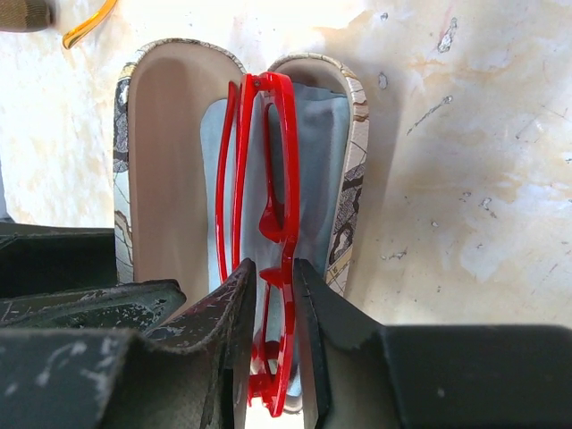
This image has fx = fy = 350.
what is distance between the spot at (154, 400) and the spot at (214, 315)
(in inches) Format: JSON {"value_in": 1.7}
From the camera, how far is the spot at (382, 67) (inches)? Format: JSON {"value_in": 5.2}
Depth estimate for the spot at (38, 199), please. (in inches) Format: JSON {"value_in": 15.6}
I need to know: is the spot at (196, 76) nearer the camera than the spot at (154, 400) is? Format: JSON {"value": false}
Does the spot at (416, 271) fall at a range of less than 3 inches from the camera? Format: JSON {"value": false}
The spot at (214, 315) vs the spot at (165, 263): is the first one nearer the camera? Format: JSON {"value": true}
